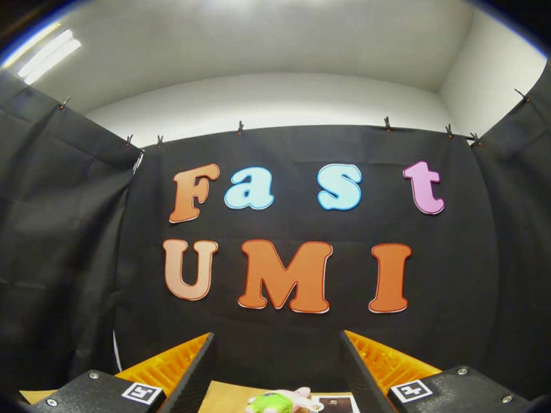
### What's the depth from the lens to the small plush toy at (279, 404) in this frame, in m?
Approximately 0.396 m.

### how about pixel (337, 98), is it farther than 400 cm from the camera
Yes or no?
No

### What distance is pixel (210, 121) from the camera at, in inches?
That's 71.0 in.

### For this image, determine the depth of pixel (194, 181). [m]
It's about 1.198 m away.

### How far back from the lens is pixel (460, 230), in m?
Maybe 0.760 m.

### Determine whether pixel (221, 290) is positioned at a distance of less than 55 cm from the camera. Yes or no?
No

